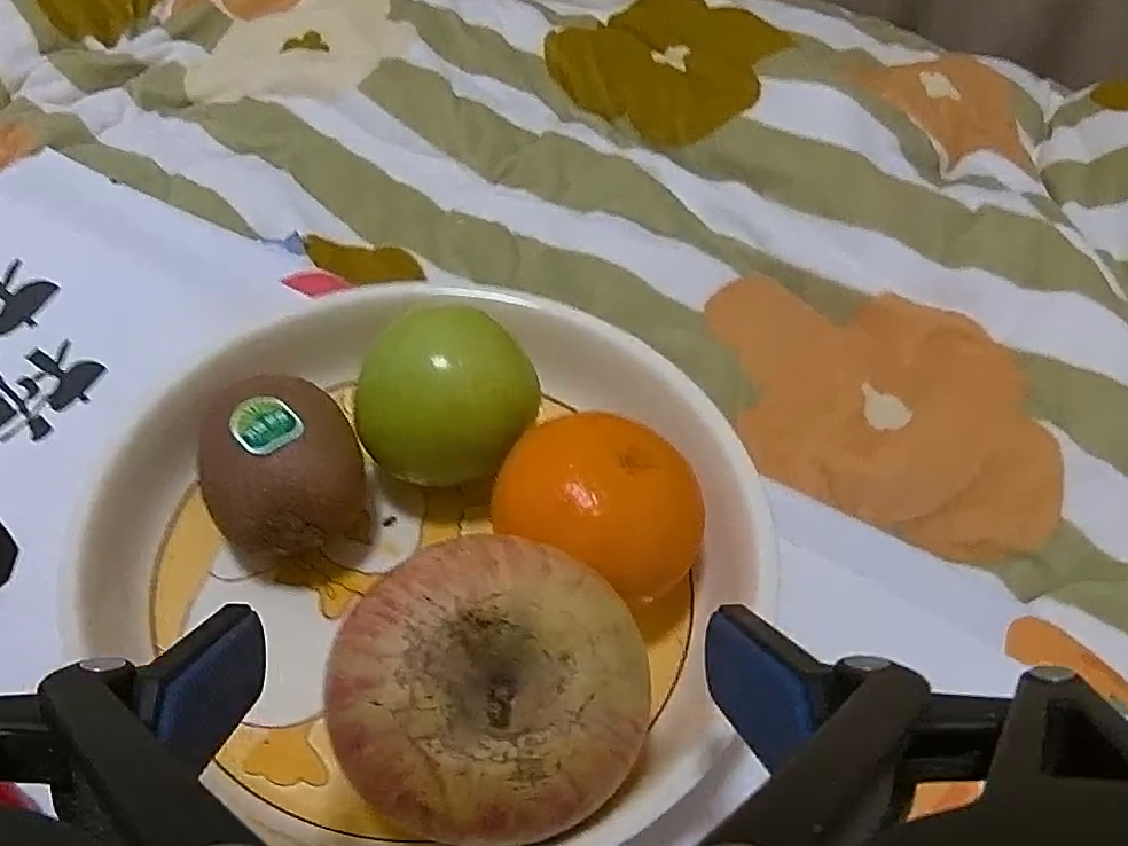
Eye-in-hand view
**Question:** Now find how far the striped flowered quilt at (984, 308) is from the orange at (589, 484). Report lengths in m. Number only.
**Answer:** 0.514

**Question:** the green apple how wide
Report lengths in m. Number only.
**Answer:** 0.052

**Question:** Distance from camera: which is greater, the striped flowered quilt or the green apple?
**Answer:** striped flowered quilt

